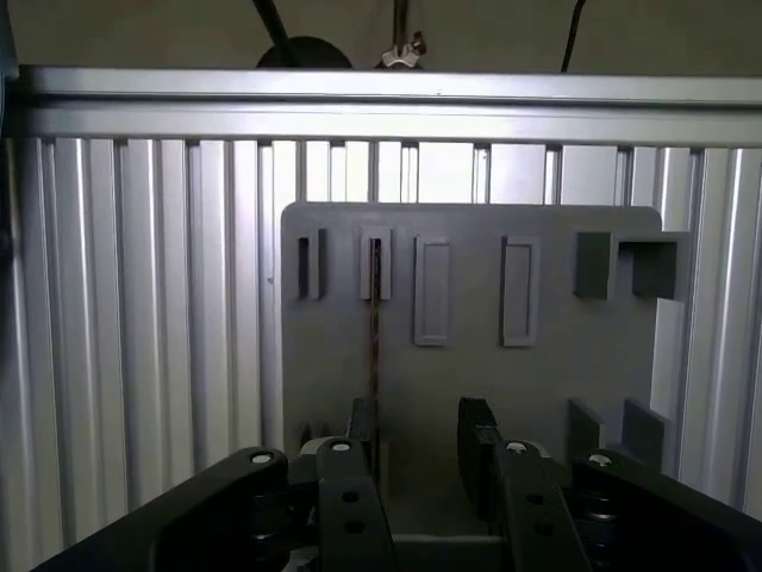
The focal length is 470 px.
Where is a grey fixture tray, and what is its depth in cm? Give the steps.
Location: (519, 309)
Opposite edges: (283, 367), (650, 371)
Size in pixels = sqrt((650 - 283)^2 + (371 - 367)^2) = 367 px
Actual size ≈ 20.5 cm
Distance from the camera = focal length * actual size / size in pixels = 470 * 20.5 / 367 = 26.3 cm
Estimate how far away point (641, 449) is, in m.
0.247
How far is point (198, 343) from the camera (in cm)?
26.7
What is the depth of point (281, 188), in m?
0.258
